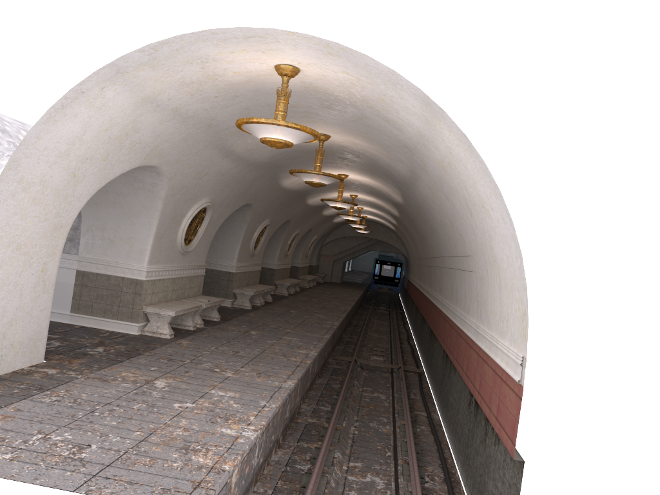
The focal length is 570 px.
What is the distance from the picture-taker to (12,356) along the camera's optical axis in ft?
22.2

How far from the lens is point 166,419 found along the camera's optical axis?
5.85 meters

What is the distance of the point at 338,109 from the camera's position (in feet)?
27.0

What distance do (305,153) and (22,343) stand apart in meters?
6.97

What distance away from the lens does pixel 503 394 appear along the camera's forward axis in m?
5.99

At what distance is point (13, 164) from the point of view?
5898 mm

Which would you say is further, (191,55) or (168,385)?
(168,385)

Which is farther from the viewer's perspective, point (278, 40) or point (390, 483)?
point (390, 483)

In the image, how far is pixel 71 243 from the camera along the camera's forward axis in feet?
33.8

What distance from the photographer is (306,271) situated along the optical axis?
101ft

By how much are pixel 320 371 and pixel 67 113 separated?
904 cm

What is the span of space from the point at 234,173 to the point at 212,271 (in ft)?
17.1

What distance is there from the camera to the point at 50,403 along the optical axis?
5860 millimetres

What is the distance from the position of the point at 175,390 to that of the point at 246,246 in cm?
1003

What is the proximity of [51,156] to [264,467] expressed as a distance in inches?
183

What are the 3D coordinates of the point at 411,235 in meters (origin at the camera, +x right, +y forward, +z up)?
(3.08, 21.62, 0.45)

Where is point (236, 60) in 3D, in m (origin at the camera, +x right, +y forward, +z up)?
(-1.06, 6.52, 2.13)

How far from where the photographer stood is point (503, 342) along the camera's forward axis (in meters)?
6.22

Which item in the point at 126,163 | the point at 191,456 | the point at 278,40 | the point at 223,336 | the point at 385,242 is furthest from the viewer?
the point at 385,242

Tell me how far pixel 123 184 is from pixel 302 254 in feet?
61.4

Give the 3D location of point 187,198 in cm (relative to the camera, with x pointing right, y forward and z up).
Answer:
(-268, 1071, 91)

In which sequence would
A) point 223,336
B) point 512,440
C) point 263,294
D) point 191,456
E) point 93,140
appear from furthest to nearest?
point 263,294
point 223,336
point 93,140
point 512,440
point 191,456

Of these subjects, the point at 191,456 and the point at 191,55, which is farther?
the point at 191,55
